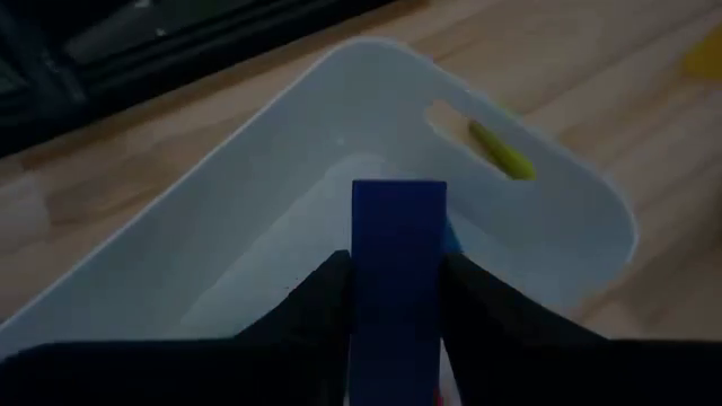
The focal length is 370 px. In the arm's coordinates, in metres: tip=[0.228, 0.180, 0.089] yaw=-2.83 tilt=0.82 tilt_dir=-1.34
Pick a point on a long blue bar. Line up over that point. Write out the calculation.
Long blue bar: at (394, 271)
Where the gripper would land: (397, 270)
Gap right in the image ≈ -0.005 m
Gap up in the image ≈ -0.006 m
Image right, in the arm's axes = (cos(yaw), sin(yaw)) = (cos(-2.83), sin(-2.83)) = (-0.952, -0.307)
Image up, in the arm's axes = (-sin(yaw), cos(yaw)) = (0.307, -0.952)
Move = gap right × image right + gap up × image up = -0.005 × (-0.952, -0.307) + (-0.006) × (0.307, -0.952) = (0.003, 0.007) m
New position = tip + move = (0.228, 0.180) + (0.003, 0.007) = (0.231, 0.187) m
Length of the move = √(0.003² + 0.007²) = 0.008 m
Lined up before moving (within 0.02 m)? 0.008 < 0.02, so yes
